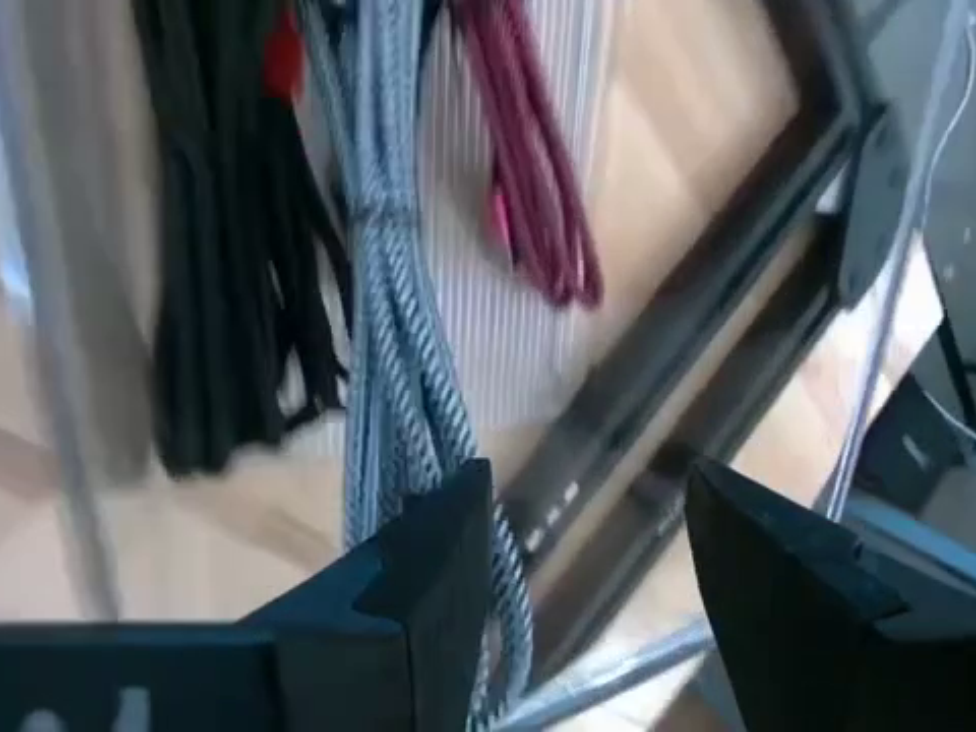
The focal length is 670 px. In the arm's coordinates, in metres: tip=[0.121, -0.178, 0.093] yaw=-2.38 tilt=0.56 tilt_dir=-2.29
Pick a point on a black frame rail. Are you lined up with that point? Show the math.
Black frame rail: at (840, 139)
Going straight down, the gripper lands at: (378, 336)
Error right in the image: about 0.186 m
Error up in the image: about 0.059 m
Image right, in the arm's axes = (cos(yaw), sin(yaw)) = (cos(-2.38), sin(-2.38)) = (-0.724, -0.690)
Image up, in the arm's axes = (-sin(yaw), cos(yaw)) = (0.690, -0.724)
Move = error right * image right + error up * image up = 0.186 * (-0.724, -0.690) + 0.059 * (0.690, -0.724) = (-0.094, -0.171) m
Target = tip + move = (0.121, -0.178) + (-0.094, -0.171) = (0.027, -0.349) m
Distance to move = sqrt((-0.094)^2 + (-0.171)^2) = 0.195 m
Lined up (within 0.02 m)? 0.195 >= 0.02, so no
